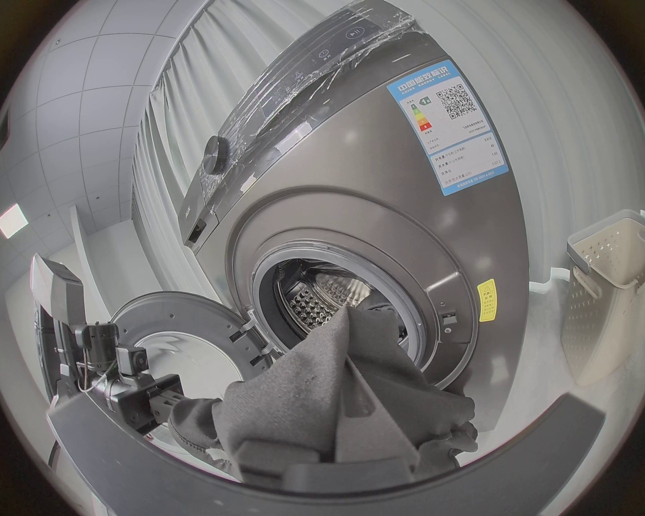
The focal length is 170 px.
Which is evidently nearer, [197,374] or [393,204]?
[393,204]

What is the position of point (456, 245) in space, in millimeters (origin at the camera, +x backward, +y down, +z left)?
(-141, -12, -127)

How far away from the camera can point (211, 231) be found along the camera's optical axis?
31.2 centimetres

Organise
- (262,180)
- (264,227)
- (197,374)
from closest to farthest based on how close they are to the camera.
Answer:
(262,180) → (264,227) → (197,374)

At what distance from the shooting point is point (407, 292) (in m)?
0.191

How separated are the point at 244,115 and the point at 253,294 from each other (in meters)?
0.309

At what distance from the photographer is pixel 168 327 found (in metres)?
0.284

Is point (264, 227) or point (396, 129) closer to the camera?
point (396, 129)

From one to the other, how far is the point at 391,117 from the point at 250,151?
0.167 metres

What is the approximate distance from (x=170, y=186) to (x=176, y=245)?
0.485 m

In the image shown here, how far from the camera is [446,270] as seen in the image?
15.7 centimetres

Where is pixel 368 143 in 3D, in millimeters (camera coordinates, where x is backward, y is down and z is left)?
(-140, -104, -41)

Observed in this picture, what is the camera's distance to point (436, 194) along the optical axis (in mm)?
132

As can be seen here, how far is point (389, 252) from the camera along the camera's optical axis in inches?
7.21

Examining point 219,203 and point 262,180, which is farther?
point 219,203

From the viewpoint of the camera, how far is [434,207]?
138 mm

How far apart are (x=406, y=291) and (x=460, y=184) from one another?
0.418 feet

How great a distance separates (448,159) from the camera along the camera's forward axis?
0.115 meters

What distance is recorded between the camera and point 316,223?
209 mm

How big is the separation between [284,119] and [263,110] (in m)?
0.038

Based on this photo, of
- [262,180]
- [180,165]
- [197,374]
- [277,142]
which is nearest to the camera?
[277,142]

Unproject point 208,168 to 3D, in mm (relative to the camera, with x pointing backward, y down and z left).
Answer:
(-224, -139, 179)

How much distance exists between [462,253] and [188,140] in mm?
1486
